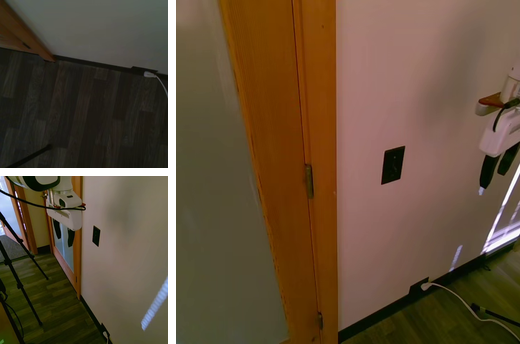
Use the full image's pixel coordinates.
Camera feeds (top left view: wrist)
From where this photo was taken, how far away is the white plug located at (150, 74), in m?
about 0.969 metres
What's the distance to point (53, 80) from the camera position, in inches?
about 43.5 inches
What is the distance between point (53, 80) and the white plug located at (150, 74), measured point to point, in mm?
about 489 millimetres
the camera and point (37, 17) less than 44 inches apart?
yes
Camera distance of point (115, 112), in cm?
about 108.7 centimetres
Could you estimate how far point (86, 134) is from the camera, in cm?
about 108.7 centimetres
